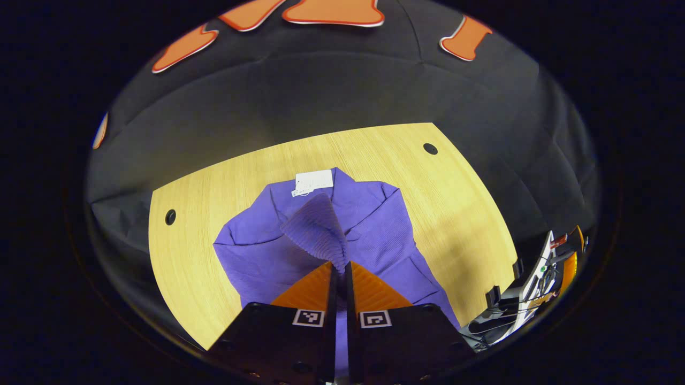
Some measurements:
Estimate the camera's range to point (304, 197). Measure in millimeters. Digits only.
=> 384
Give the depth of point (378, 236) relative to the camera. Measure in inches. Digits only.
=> 14
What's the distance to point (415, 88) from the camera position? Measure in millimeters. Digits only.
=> 348
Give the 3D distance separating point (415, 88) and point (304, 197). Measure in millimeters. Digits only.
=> 448
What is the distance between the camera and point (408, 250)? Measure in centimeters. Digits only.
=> 34
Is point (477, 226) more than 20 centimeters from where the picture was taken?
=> yep
